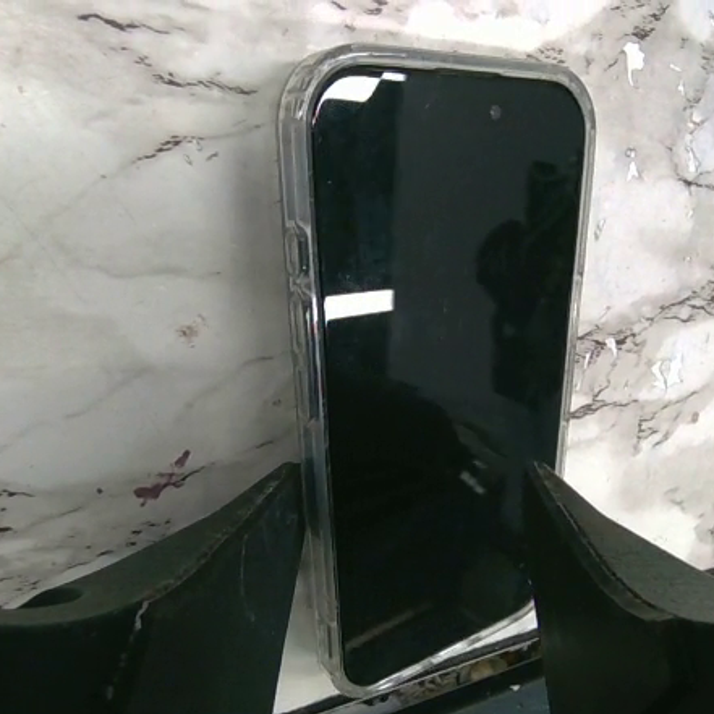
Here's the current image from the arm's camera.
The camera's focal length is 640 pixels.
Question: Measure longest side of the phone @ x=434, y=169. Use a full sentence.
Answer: Taking its longest dimension, the phone @ x=434, y=169 measures about 149 millimetres.

